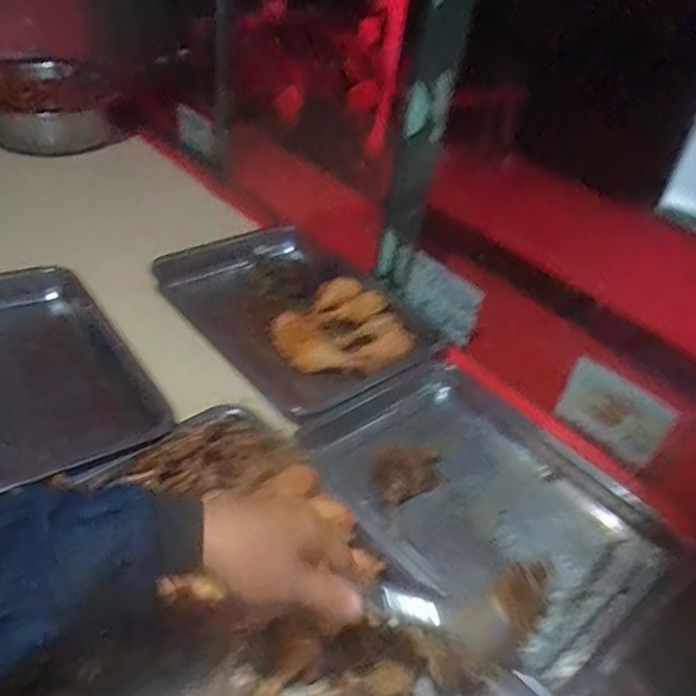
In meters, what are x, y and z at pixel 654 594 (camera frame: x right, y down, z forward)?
(0.310, 0.251, 0.629)

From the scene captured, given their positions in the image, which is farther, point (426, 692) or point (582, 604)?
point (582, 604)

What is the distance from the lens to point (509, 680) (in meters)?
0.541

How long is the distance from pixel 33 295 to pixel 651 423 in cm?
82.0

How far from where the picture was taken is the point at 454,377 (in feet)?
2.755

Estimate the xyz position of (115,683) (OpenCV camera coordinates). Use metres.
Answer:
(-0.182, 0.263, 0.462)

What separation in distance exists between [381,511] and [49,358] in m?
0.470

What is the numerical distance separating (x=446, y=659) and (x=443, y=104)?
26.75 inches

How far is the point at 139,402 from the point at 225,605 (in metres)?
0.399

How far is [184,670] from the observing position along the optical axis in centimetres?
48.4

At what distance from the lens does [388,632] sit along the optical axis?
54.6 cm

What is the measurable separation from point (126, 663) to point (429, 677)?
0.260m

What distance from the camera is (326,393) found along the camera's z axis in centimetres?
83.8

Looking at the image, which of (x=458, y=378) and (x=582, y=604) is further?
(x=458, y=378)

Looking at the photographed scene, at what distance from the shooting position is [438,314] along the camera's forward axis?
0.947 meters

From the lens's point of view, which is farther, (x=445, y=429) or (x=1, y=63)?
(x=1, y=63)

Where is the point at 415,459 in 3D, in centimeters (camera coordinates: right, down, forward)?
(8.0, 13.3, 73.5)

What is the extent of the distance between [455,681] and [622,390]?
40.3 cm

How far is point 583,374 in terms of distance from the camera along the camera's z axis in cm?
78.2

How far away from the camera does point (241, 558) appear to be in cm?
38.1

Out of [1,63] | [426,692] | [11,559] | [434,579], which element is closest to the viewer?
[11,559]

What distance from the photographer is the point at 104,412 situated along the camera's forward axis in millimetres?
861

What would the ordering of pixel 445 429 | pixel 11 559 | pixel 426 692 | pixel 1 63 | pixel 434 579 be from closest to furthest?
1. pixel 11 559
2. pixel 426 692
3. pixel 434 579
4. pixel 445 429
5. pixel 1 63
